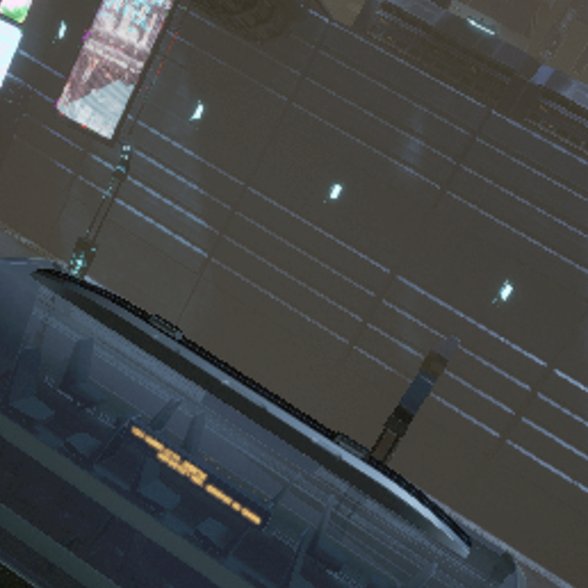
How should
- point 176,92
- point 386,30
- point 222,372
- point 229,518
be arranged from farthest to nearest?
point 176,92 → point 386,30 → point 229,518 → point 222,372

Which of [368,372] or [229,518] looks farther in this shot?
[368,372]

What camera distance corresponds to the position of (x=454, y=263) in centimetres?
2417

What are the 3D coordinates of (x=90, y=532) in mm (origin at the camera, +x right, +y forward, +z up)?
(-2929, 10432, -3490)

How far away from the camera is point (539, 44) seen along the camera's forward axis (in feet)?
115

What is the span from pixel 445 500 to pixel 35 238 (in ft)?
59.4

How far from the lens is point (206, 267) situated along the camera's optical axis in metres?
26.5

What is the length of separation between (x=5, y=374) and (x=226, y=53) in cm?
1815

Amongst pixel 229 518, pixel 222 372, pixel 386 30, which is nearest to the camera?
pixel 222 372

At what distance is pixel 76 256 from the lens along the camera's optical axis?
22.7m

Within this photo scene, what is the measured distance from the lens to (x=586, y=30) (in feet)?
113

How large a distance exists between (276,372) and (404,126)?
9.46 metres

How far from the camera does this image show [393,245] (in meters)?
24.7

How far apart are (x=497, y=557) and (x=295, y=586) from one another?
1634 centimetres

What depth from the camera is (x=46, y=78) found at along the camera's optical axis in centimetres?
2795

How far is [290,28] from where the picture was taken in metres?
25.1

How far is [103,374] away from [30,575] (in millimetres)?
12148

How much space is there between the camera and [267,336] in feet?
85.7

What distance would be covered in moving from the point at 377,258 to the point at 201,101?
8.28 metres

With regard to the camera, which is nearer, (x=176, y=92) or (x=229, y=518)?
(x=229, y=518)

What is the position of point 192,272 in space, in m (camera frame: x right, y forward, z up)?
(-3.57, 26.71, 0.64)

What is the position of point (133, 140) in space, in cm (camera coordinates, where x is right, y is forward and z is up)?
(-564, 2707, 533)

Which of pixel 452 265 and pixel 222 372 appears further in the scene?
pixel 452 265
